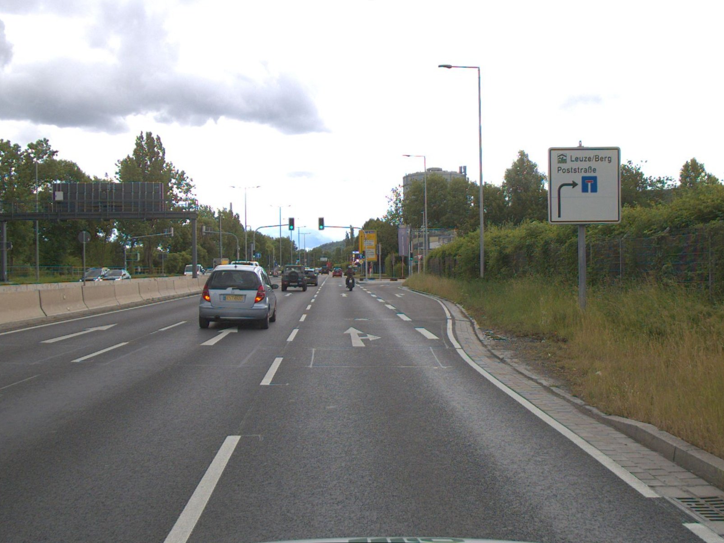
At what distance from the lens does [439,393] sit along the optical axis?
29.9 feet

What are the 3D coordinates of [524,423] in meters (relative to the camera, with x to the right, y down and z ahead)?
(1.63, 1.45, 7.31)

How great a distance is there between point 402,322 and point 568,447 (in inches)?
580

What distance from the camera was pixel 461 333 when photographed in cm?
1782

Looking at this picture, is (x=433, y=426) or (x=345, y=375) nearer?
(x=433, y=426)

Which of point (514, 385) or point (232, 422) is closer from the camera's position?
point (232, 422)

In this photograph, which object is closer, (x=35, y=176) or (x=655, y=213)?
(x=655, y=213)

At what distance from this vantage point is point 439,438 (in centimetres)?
664

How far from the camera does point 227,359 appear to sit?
12553 mm

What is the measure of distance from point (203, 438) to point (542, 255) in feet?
77.8

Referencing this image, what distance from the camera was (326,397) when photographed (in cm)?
879

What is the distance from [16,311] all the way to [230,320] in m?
5.78

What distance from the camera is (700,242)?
16.1 m

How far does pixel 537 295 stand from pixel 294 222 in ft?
189

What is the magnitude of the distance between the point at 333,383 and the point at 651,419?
4.34m

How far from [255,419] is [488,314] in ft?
54.7

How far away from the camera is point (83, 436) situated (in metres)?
6.63

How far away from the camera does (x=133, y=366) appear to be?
37.5 feet

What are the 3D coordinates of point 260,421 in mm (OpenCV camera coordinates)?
(-1014, 1441, 7356)

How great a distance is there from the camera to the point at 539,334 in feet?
54.5

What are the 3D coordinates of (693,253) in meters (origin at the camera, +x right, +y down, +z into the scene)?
(7.49, -0.39, 16.42)

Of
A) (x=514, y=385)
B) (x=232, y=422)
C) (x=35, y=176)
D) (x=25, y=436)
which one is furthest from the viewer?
(x=35, y=176)

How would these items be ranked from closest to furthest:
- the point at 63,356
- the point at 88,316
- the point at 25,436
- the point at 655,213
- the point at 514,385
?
the point at 25,436 < the point at 514,385 < the point at 63,356 < the point at 655,213 < the point at 88,316
